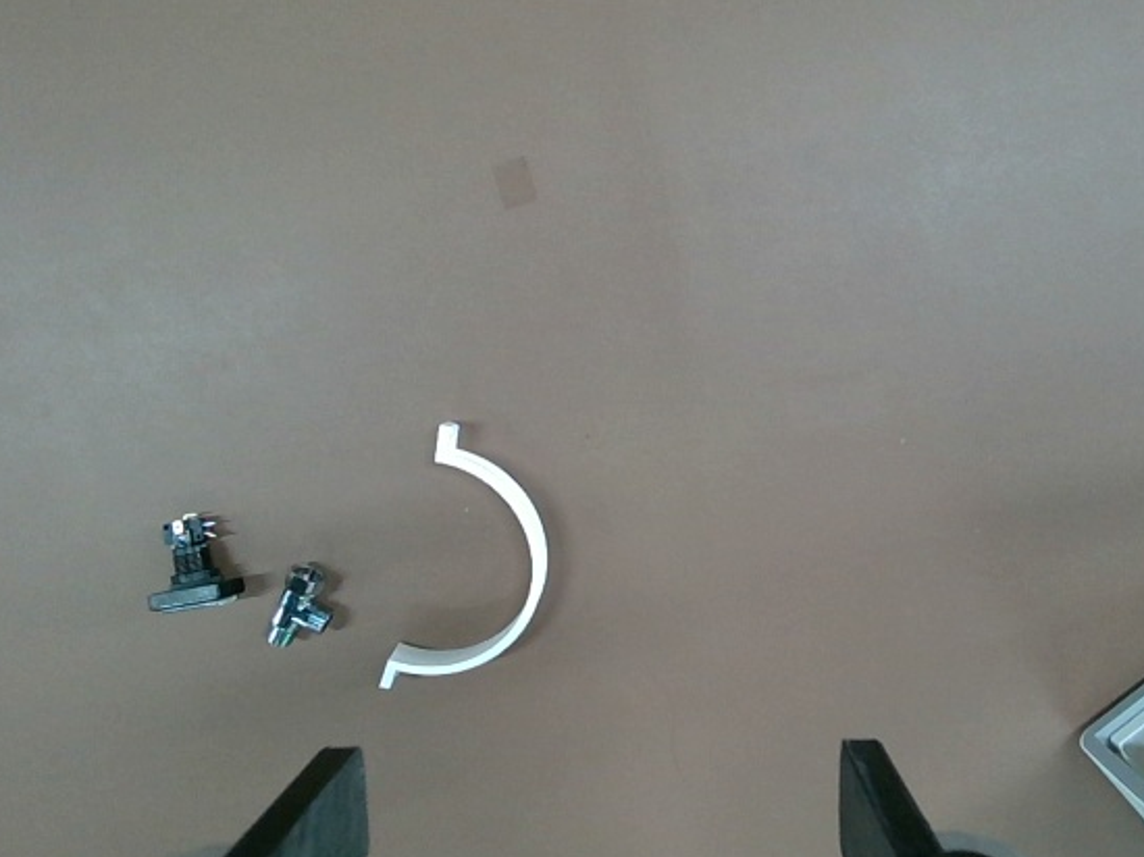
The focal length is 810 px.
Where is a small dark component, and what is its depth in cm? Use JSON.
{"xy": [200, 585], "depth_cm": 55.8}
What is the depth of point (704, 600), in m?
0.576
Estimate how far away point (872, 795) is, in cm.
12.6
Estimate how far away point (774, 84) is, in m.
0.519
